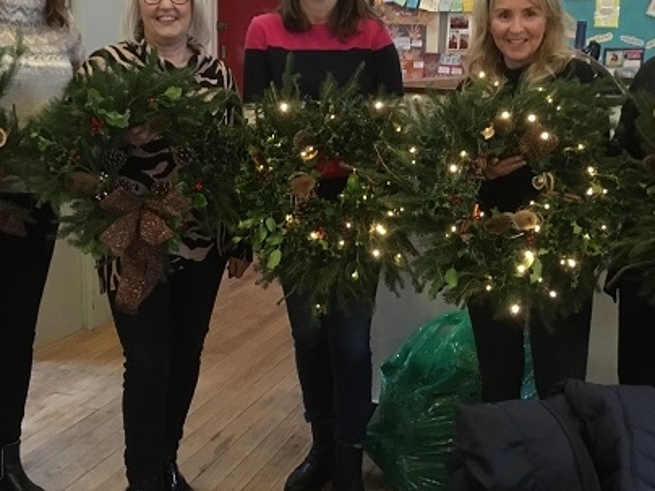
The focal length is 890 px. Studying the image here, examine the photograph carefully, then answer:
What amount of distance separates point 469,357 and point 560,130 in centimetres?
92

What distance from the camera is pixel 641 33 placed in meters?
4.95

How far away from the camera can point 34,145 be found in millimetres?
2023

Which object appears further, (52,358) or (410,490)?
(52,358)

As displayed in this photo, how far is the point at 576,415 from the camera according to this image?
1111 mm

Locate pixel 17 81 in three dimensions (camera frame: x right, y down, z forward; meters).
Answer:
(-0.76, -0.40, 2.19)

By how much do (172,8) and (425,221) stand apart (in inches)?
31.9

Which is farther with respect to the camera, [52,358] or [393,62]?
[52,358]

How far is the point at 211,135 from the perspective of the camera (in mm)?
2035

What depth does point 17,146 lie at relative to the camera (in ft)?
6.89

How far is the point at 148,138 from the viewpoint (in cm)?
200

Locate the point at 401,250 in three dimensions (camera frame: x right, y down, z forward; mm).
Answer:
(166, 11, 1978)

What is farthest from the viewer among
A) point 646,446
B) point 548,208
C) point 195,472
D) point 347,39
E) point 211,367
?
point 211,367

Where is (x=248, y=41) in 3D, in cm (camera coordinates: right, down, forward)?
(-20, -51, 223)

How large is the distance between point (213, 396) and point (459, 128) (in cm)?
184

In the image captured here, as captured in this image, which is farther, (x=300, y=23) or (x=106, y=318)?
(x=106, y=318)

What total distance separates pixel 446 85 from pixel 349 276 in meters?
0.71

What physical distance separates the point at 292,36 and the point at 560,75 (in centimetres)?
68

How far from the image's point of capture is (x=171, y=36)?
84.8 inches

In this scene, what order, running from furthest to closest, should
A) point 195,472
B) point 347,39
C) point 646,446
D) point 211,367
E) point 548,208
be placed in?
point 211,367 > point 195,472 > point 347,39 > point 548,208 > point 646,446

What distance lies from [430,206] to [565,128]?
322mm

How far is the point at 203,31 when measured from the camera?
226 centimetres

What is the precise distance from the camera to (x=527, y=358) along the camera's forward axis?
2.52 m
